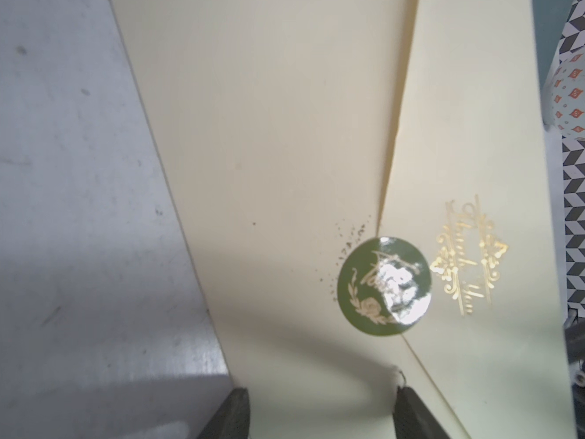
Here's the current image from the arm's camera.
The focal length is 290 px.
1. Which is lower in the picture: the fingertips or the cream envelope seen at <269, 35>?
the fingertips
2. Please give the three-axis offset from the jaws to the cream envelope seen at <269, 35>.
left 0.011 m / up 0.096 m / forward 0.034 m
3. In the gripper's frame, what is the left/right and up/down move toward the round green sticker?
right 0.025 m / up 0.033 m
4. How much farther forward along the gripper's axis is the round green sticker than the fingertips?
0.016 m
